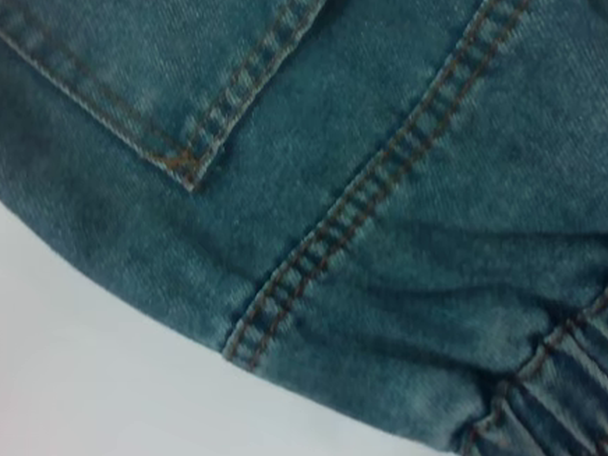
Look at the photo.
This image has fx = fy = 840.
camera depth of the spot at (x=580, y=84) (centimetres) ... 19.3
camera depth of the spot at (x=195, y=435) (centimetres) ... 22.9
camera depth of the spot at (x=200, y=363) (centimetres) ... 22.7
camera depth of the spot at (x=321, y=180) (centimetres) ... 21.3
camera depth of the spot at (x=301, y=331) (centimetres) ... 21.5
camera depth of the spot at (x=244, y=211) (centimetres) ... 21.9
